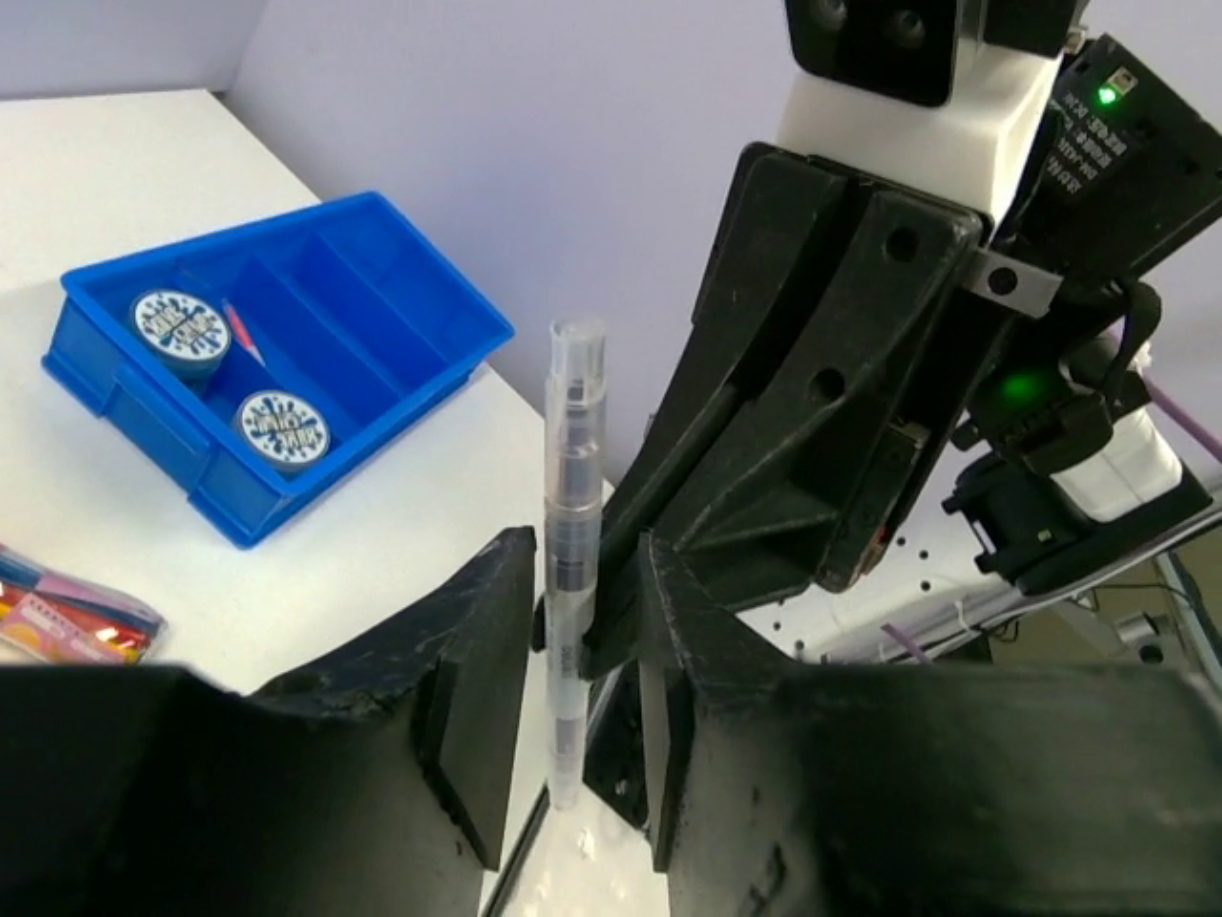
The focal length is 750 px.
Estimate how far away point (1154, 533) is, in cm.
43.8
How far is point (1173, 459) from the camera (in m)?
0.420
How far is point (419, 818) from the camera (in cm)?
6.6
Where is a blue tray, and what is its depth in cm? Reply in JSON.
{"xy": [367, 325], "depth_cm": 70.4}
